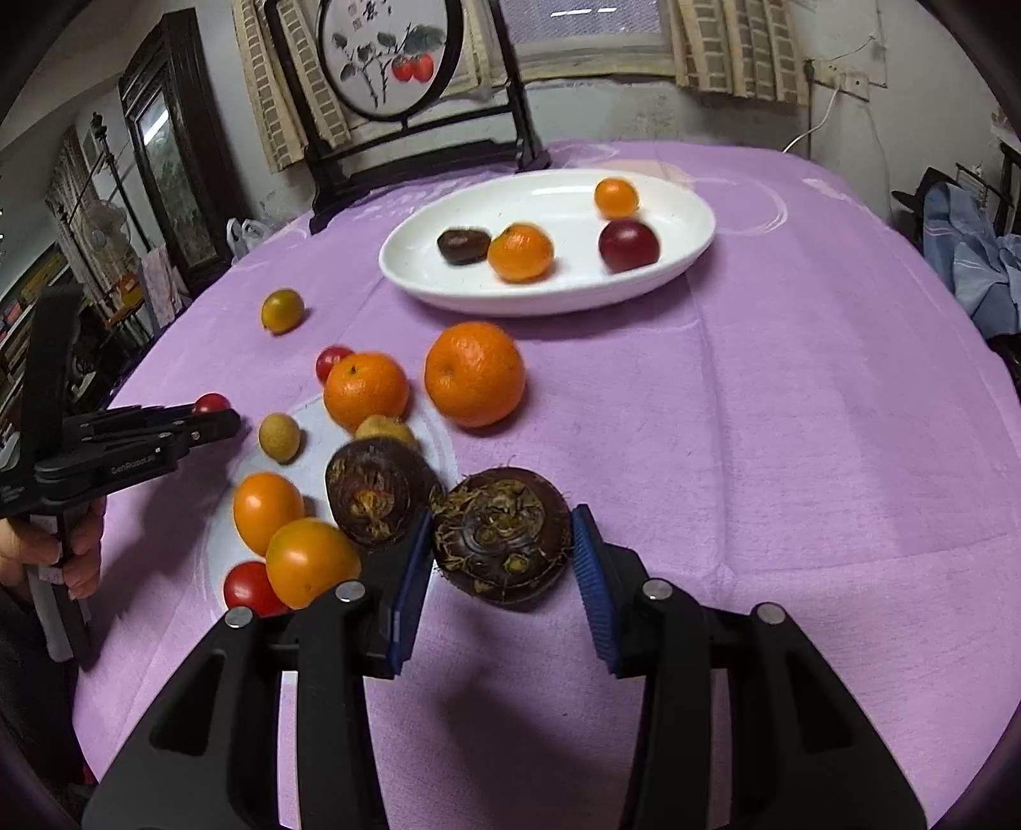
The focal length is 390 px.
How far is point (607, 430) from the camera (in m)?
0.165
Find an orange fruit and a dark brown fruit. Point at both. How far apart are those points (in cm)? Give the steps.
Orange fruit: pixel (473, 364), depth ~ 15.5 cm
Dark brown fruit: pixel (501, 528), depth ~ 10.7 cm
Gap across the image ~ 5.3 cm
Depth gap = 15.5 - 10.7 = 4.8 cm
Total distance = sqrt(gap across the image**2 + depth gap**2) = sqrt(5.3**2 + 4.8**2) = 7.2 cm
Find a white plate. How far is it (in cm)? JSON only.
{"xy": [554, 200], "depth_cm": 33.9}
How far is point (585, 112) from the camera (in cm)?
80.4
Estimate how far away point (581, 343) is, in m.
0.206
